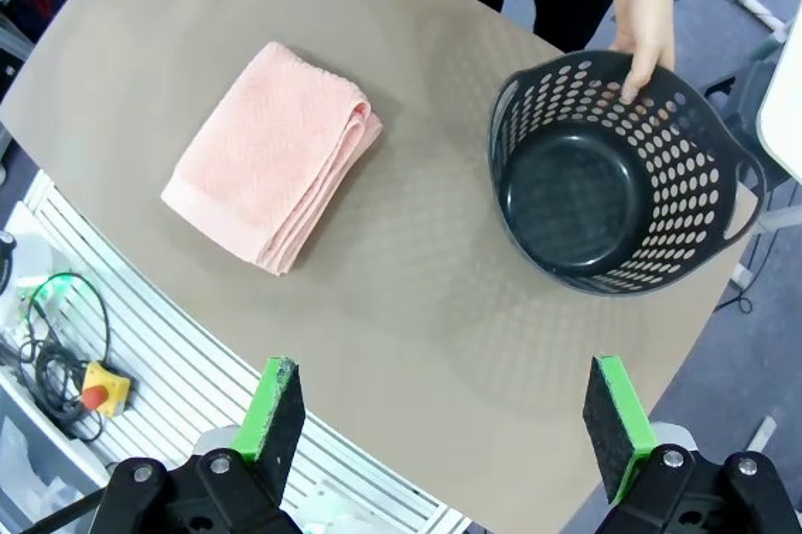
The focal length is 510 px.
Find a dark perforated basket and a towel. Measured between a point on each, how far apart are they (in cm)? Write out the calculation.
Dark perforated basket: at (614, 191), depth ≈ 65.3 cm
Towel: at (256, 178), depth ≈ 61.7 cm
Gap across the image ≈ 46.4 cm
Depth gap = 65.3 - 61.7 = 3.6 cm
Straight-line distance = √(gap across the image² + depth gap²) = √(46.4² + 3.6²) = 46.5 cm
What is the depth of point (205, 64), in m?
0.70
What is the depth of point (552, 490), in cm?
62.0
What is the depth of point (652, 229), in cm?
60.4
